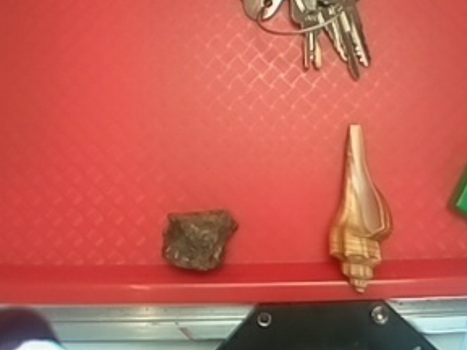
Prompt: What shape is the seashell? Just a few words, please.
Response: A spiral with a long, tapering end

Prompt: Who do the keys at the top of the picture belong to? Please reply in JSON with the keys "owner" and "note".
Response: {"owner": null, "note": "The photo doesn't show who the keys belong to, so I can't tell."}

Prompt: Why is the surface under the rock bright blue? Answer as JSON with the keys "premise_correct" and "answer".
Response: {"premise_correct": false, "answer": "The surface under the rock isn't blue; it is red."}

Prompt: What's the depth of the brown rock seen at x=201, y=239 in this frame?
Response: It's roughly 0.263 meters from the lens.

